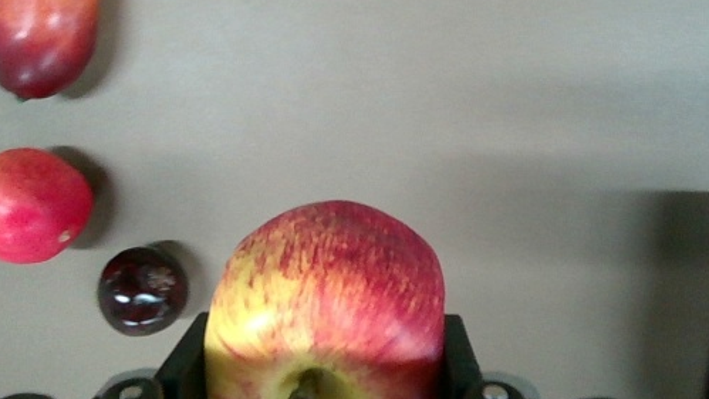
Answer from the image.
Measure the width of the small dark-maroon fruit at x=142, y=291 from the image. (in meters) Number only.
0.058

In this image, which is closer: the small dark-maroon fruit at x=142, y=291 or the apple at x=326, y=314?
apple

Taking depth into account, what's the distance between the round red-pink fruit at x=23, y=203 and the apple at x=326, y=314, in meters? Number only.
0.308

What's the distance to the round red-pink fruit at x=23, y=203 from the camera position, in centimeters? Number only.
35.0

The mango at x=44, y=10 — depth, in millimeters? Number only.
344

